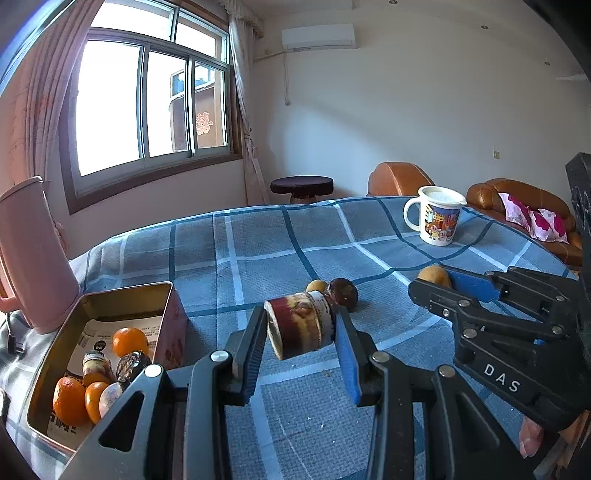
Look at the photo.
what is distance of the spot at pixel (276, 98) to the camera
Roughly is fine. Write numbers in words.
Answer:
two hundred fifteen centimetres
Estimate, in the real 3D scene, the distance from the spot at pixel (152, 173) to the spot at pixel (239, 391). Roughly is fine. Write numbers in words.
Answer:
one hundred fifty-one centimetres
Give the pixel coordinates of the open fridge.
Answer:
not in this picture
Depth estimate for the open metal tin box at (122, 300), please. Roughly is fine. Write numbers in words.
Answer:
twenty-one centimetres
